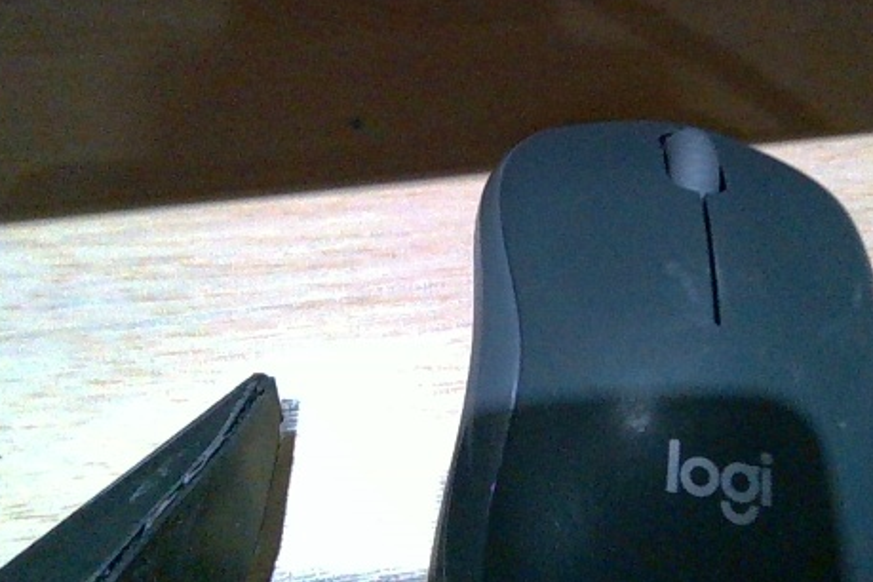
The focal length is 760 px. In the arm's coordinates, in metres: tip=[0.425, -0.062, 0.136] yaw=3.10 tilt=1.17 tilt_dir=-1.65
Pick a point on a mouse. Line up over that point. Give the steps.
Mouse: pixel (672, 419)
Spot straight below the gripper: (579, 405)
Offset right in the picture: about 0.008 m
Offset up in the picture: about -0.007 m
Picture right, in the arm's axes = (cos(yaw), sin(yaw)) = (cos(3.10), sin(3.10)) = (-0.999, 0.042)
Picture up, in the arm's axes = (-sin(yaw), cos(yaw)) = (-0.042, -0.999)
Move = offset right * picture right + offset up * picture up = 0.008 * (-0.999, 0.042) + (-0.007) * (-0.042, -0.999) = (-0.008, 0.007) m
Target = tip + move = (0.425, -0.062) + (-0.008, 0.007) = (0.417, -0.055) m
Length of the move = sqrt((-0.008)^2 + 0.007^2) = 0.011 m
Lined up already (within 0.02 m)? 0.011 < 0.02, so yes
